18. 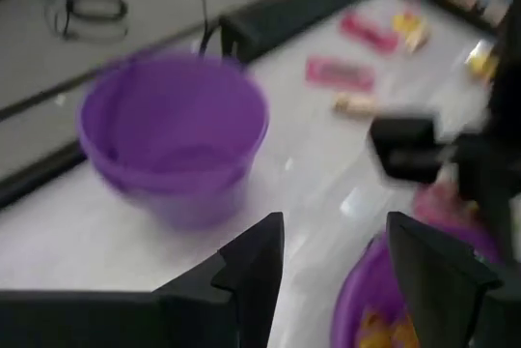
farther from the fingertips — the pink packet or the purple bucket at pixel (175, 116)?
The pink packet
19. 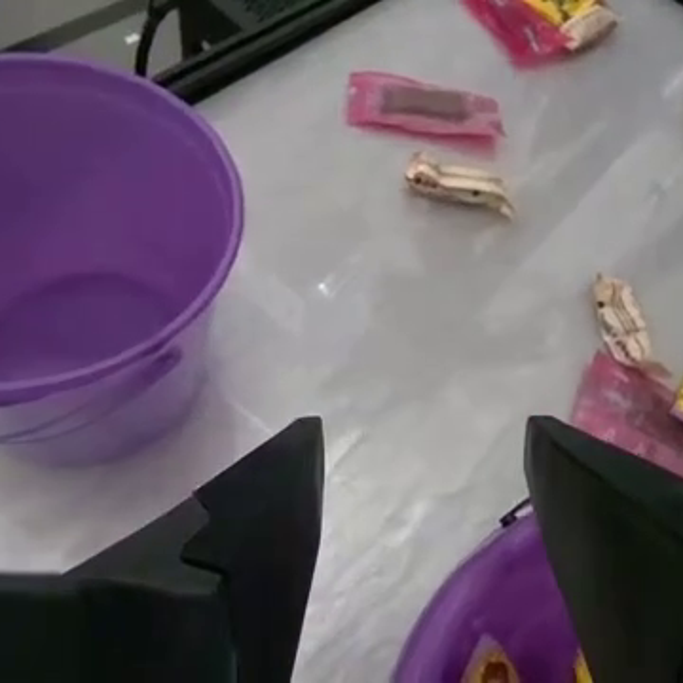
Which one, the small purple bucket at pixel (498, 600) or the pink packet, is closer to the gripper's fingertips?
The small purple bucket
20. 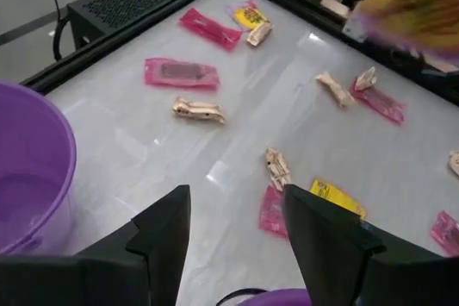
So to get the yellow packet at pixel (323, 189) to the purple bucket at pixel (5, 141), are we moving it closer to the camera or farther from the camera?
Closer
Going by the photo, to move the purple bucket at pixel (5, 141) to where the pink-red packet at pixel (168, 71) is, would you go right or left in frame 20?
Right
